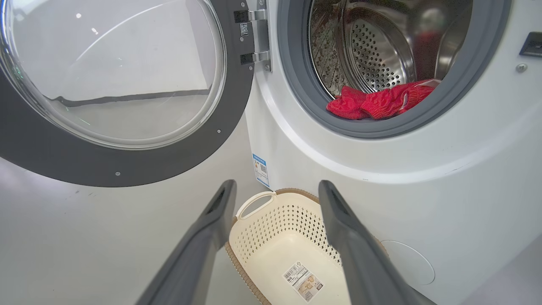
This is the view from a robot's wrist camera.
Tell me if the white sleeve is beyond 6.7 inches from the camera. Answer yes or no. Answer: The camera can't see the white sleeve from here.
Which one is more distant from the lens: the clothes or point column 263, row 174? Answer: Point column 263, row 174 lies farther out.
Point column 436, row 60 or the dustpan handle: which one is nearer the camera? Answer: I can't see the dustpan handle here.
